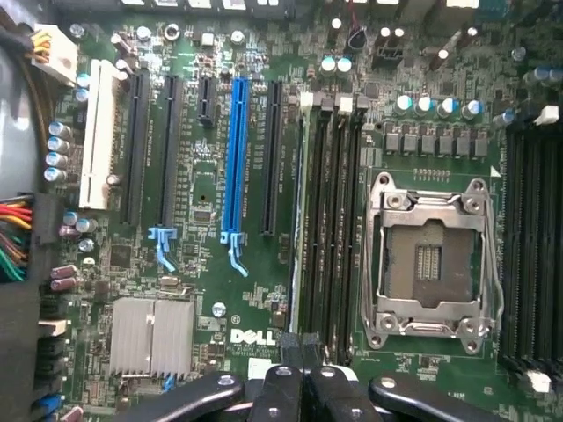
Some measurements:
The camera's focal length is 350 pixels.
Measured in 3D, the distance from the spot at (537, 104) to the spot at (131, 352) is 27 cm.
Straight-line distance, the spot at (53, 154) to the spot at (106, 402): 15 cm.
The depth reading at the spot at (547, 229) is 20 cm.
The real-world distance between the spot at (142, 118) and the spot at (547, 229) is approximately 25 cm.
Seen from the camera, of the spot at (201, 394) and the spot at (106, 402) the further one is the spot at (106, 402).
